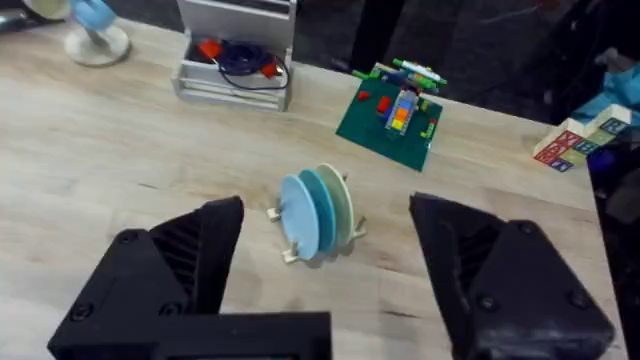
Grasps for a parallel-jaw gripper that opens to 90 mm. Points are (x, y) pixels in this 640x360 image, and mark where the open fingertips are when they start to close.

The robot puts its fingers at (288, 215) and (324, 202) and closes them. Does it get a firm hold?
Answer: Yes

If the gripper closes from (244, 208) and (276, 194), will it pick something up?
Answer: No

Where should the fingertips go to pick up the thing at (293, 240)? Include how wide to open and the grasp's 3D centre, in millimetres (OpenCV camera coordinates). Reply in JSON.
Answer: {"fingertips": [[276, 190], [309, 178]], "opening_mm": 48, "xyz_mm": [-41, 12, 477]}

